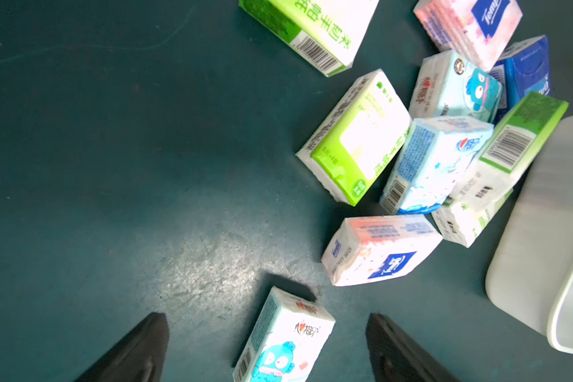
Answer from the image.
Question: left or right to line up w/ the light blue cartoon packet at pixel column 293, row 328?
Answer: Right

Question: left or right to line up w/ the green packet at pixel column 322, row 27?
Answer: Right

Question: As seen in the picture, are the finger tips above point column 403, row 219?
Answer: No

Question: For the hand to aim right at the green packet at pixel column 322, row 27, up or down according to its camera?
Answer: Up

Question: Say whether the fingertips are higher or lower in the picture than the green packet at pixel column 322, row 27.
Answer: Lower

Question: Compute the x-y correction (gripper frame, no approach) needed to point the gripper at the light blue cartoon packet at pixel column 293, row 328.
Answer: 0.017 m to the right, then 0.063 m down

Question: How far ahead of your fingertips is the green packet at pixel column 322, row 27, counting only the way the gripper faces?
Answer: 0.095 m

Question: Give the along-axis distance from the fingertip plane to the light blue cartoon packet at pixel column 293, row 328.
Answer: 0.044 m

